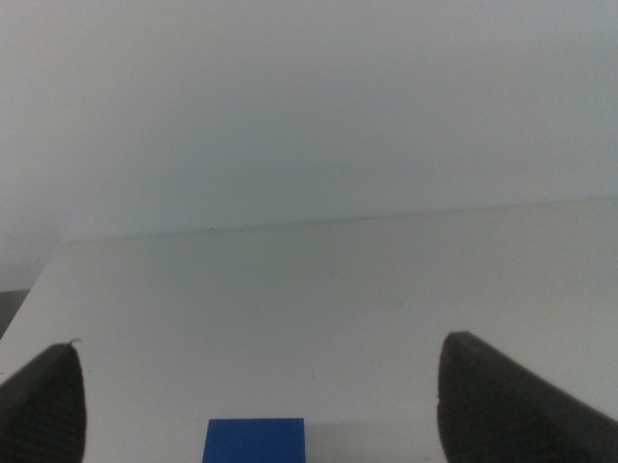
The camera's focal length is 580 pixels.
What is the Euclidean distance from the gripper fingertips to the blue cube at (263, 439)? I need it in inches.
7.4

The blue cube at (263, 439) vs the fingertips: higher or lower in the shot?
lower

